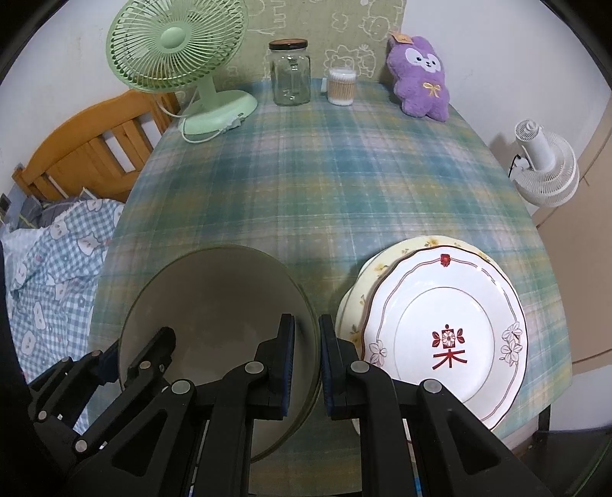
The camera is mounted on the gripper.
Checking pixel column 162, row 281 against the white plate @ column 448, row 333, the farther from the camera turns out to be the white plate @ column 448, row 333.
Of the two, pixel column 147, row 213 and the yellow-flowered plate @ column 386, row 264, the farther is pixel column 147, row 213.
Looking through the camera, pixel column 384, row 90 is about 439 millimeters away.
The Euclidean distance from the yellow-flowered plate @ column 386, row 264 to pixel column 349, row 63 measures 521 millimeters.
Pixel column 317, row 192 sits 287 millimeters from the camera.
The distance from the camera to pixel column 417, row 83 is 337 millimeters.
